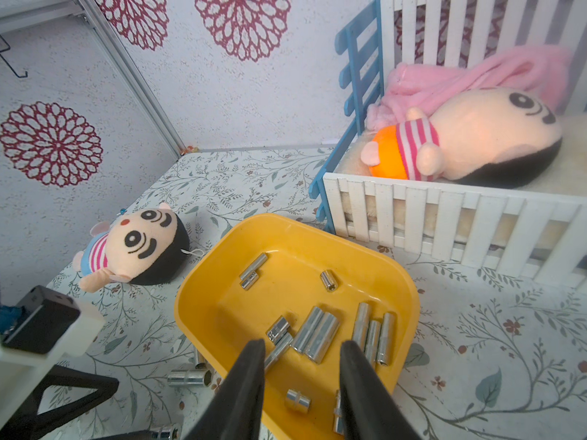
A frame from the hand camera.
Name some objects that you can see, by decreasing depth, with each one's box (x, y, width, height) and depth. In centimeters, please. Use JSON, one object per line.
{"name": "yellow plastic bin", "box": [175, 214, 245, 226], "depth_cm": 35.9}
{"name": "plush doll", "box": [73, 203, 116, 90], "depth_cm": 35.0}
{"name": "silver metal cylinder", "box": [320, 270, 18, 22], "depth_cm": 30.7}
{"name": "silver metal cylinder", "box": [194, 349, 13, 21], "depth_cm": 29.0}
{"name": "silver metal cylinder", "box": [266, 316, 24, 29], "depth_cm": 28.3}
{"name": "silver metal cylinder", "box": [167, 368, 45, 19], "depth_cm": 27.4}
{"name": "silver metal cylinder", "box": [264, 332, 29, 41], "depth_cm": 27.1}
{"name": "silver metal cylinder", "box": [292, 307, 32, 47], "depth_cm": 26.9}
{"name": "silver metal cylinder", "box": [352, 302, 19, 49], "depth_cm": 26.1}
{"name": "silver metal cylinder", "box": [305, 312, 35, 52], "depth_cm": 26.0}
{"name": "pink blanket", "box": [366, 45, 206, 86], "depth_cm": 25.5}
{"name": "silver metal cylinder", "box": [364, 319, 17, 48], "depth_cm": 24.3}
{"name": "silver metal cylinder", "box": [376, 312, 20, 54], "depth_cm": 23.9}
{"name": "silver metal cylinder", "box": [285, 389, 26, 25], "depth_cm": 23.3}
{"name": "plush doll", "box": [361, 87, 201, 101], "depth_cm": 22.6}

